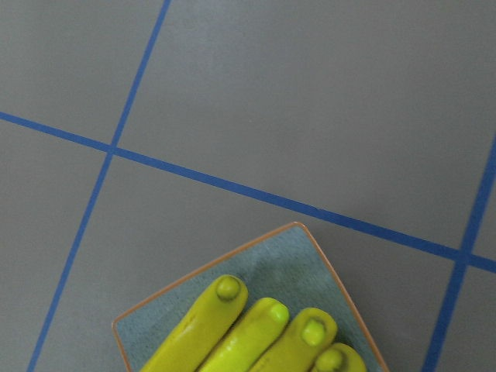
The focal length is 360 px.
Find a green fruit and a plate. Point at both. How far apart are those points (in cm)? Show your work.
Green fruit: at (214, 311), depth ≈ 28.3 cm
Plate: at (283, 265), depth ≈ 31.2 cm
Gap across the image ≈ 6.5 cm
Depth gap = 31.2 − 28.3 = 2.9 cm
Total distance = √(gap across the image² + depth gap²) = √(6.5² + 2.9²) = 7.1 cm
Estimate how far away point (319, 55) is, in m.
0.39
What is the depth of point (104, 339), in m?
0.42
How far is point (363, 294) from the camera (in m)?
0.33
